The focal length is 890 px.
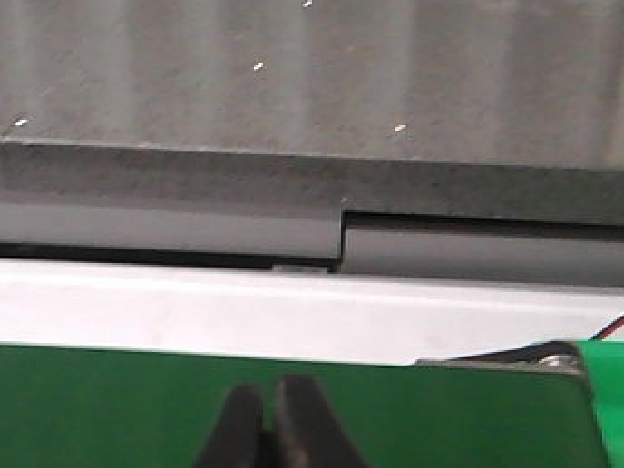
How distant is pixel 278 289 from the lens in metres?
0.59

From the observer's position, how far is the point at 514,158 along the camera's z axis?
1.809ft

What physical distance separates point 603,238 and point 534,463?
0.851ft

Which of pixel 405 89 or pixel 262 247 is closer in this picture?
pixel 262 247

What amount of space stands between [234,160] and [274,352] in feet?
0.40

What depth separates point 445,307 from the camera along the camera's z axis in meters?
0.57

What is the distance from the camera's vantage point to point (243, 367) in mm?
408

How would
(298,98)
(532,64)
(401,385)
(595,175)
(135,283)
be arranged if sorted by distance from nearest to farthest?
(401,385) < (595,175) < (135,283) < (298,98) < (532,64)

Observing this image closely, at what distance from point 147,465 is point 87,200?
27.3 centimetres

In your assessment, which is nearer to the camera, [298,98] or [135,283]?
[135,283]

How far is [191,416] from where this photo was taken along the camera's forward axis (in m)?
0.38

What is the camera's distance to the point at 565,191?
550mm

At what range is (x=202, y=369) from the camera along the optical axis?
0.41 m

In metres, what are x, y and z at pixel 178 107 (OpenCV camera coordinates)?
(-0.092, -0.087, 0.613)

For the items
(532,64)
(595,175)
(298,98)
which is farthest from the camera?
(532,64)

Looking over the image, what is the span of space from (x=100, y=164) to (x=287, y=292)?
0.481ft

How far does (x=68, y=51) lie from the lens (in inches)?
28.07

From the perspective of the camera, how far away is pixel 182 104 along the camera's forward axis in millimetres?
616

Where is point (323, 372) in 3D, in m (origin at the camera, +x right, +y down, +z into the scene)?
(0.005, 0.063, 0.407)

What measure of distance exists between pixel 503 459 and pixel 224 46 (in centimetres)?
46.5

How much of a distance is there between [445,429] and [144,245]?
0.30 m

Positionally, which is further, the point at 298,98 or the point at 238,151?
the point at 298,98

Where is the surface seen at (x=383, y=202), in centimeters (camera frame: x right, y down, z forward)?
(4.5, -2.0, 56.2)
